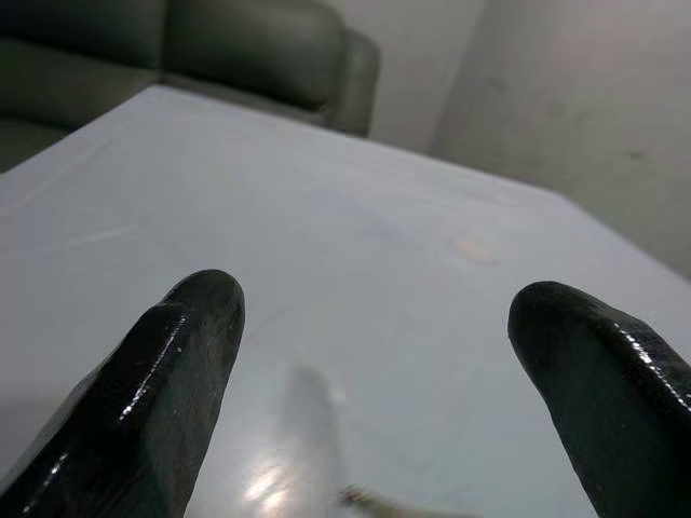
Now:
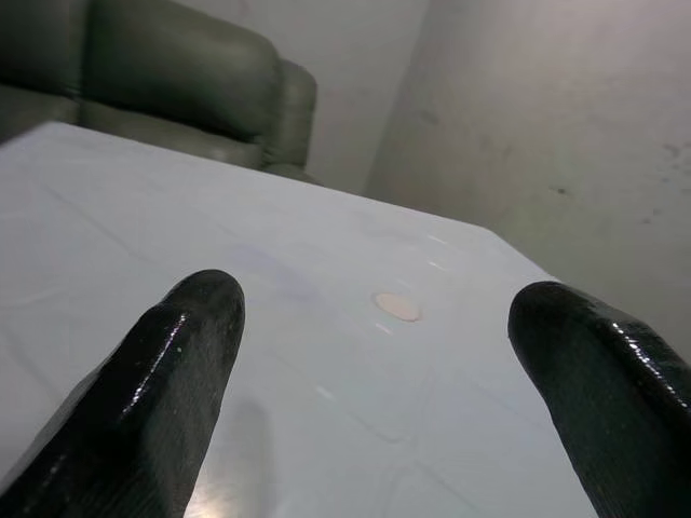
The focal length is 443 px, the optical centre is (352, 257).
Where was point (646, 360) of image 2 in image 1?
on the gripper
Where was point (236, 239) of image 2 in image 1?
[325, 187]
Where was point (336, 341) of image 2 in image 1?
[423, 272]
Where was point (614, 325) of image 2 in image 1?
on the gripper
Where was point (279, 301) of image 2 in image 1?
[369, 238]
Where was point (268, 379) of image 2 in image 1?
[370, 293]
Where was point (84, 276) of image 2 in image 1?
[212, 207]
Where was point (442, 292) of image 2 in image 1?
[513, 244]
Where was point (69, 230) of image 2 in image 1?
[191, 172]
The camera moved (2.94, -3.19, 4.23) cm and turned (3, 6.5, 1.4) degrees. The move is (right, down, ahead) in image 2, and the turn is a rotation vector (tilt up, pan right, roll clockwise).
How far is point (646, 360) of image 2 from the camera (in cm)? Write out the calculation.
Match in image 1: it moves with the camera, so can't triangulate
Depth ≈ 6.6 cm
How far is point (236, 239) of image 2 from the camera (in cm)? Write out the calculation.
Match in image 1: (325, 187)
Lens distortion: small
With the camera's turn undone = (325, 187) rotated by (-3, -6.5, -1.4) degrees = (273, 211)
Disparity in x = 273 - 236 = 37 px
Pixels from centre = 273 - 352 = -79 px
Depth = (focal length * move right - pixels from centre * move ahead) / disparity = (443 * 2.94 - (-79) * 4.23) / 37 = (1302.42 - (-334.17)) / 37 = 1636.59 / 37 = 44.2 cm
